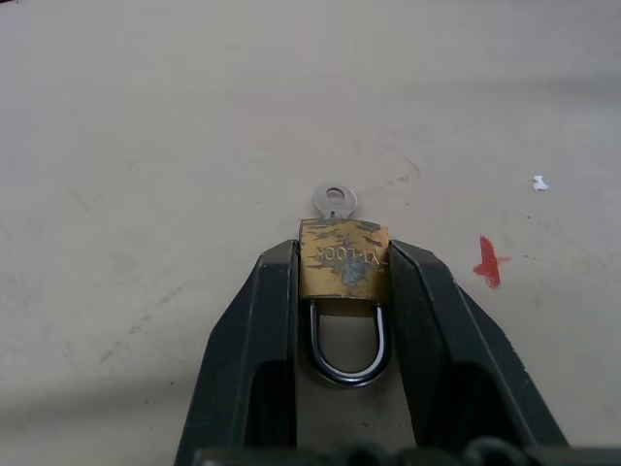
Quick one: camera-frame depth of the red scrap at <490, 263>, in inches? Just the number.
4.4
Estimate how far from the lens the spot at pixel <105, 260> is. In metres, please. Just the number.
0.103
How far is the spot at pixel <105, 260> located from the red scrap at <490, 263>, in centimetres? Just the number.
10.8
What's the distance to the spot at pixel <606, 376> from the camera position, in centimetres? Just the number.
9.3
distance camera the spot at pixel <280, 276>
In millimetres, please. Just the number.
74
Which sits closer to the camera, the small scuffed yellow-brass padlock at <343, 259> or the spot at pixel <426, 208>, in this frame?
small scuffed yellow-brass padlock at <343, 259>
